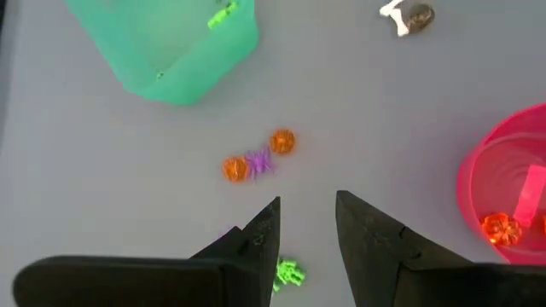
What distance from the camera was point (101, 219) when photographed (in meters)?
0.28

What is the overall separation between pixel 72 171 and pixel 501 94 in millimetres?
414

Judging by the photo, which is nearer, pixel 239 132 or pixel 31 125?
pixel 239 132

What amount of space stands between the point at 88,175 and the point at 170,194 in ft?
0.33

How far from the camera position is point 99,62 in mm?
306

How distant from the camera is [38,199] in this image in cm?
29.9

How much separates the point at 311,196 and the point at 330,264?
5.9 cm

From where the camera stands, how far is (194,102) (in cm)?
27.6

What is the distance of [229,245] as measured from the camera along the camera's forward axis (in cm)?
6.3

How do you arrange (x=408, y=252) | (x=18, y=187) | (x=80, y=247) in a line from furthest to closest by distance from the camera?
(x=18, y=187), (x=80, y=247), (x=408, y=252)

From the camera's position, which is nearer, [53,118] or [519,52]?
[519,52]

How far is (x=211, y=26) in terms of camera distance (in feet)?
0.88

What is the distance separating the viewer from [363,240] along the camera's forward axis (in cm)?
7.6

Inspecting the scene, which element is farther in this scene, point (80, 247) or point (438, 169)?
point (80, 247)

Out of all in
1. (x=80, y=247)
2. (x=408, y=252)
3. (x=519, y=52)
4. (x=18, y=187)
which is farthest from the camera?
(x=18, y=187)

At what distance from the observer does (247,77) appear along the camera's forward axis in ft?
0.88

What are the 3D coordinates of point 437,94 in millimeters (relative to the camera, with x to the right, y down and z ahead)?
(137, -52, 232)

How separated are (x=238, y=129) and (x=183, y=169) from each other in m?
0.07

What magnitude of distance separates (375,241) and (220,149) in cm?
21.3

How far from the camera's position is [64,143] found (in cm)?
30.2

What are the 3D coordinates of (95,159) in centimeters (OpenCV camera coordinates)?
(-19.1, 0.4, 29.1)

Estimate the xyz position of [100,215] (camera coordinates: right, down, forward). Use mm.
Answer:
(-180, 61, 282)

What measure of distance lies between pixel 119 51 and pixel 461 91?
30.5 cm
